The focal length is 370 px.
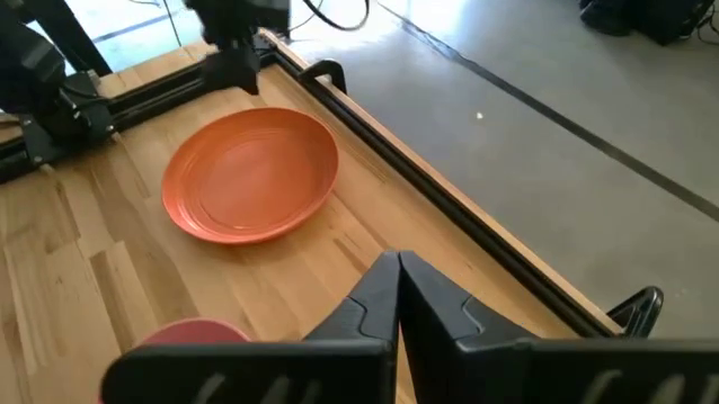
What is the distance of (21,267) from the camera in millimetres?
487

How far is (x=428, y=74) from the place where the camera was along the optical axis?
2203 millimetres

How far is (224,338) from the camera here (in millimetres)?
359

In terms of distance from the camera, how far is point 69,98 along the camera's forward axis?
23.41 inches

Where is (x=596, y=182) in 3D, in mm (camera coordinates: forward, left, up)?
(1668, -1094, 88)

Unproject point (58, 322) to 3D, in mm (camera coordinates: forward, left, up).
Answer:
(439, 363, -145)

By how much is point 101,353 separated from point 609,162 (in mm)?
2028

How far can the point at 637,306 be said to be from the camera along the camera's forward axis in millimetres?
393

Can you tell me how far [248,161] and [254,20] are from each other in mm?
207

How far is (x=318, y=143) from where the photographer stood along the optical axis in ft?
1.863

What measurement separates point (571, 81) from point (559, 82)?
7.4cm

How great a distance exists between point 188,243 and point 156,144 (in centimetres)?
22.2

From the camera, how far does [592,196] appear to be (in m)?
1.627

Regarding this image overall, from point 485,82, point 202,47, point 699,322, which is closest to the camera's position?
point 202,47

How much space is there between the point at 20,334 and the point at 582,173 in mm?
1947

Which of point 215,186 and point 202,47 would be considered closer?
point 215,186

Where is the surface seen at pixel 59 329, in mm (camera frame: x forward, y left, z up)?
(434, 358, -152)

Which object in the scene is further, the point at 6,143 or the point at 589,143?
the point at 589,143

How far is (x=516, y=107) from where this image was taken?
78.52 inches

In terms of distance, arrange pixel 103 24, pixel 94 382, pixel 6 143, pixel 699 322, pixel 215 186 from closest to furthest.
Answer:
1. pixel 94 382
2. pixel 215 186
3. pixel 6 143
4. pixel 699 322
5. pixel 103 24

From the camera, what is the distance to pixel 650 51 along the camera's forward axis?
2.234m

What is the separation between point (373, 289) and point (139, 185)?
0.592 metres
